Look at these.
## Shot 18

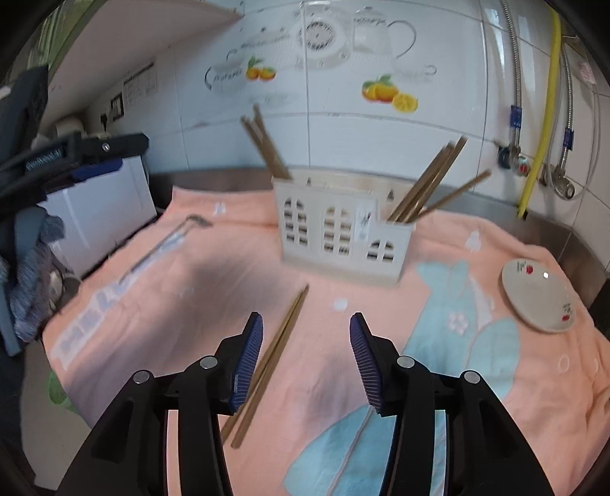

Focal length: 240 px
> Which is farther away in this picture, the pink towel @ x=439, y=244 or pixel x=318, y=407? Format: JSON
{"result": "pink towel @ x=439, y=244"}
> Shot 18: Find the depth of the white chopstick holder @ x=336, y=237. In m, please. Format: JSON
{"result_m": 0.309}
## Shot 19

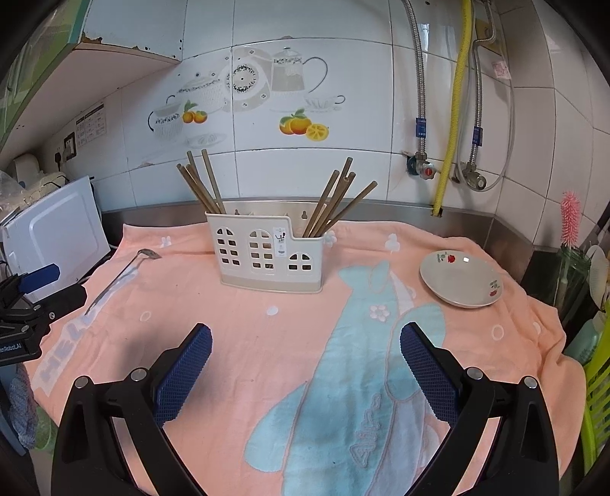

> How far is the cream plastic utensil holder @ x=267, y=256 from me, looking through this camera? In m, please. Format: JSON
{"result_m": 0.374}
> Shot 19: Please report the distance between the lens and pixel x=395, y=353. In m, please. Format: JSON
{"result_m": 0.289}
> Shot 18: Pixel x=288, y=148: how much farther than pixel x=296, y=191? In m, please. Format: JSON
{"result_m": 0.138}
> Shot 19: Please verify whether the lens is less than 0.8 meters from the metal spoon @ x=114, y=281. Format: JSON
{"result": true}
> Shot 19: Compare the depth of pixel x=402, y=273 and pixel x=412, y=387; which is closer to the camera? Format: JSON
{"result": "pixel x=412, y=387"}
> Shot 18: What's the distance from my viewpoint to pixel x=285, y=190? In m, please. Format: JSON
{"result_m": 0.301}
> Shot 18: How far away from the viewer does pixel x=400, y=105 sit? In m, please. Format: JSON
{"result_m": 0.314}
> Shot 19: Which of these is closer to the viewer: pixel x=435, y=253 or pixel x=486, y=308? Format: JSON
{"result": "pixel x=486, y=308"}
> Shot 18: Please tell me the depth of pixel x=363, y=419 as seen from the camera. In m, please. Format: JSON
{"result_m": 0.187}
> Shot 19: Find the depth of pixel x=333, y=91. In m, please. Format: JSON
{"result_m": 0.373}
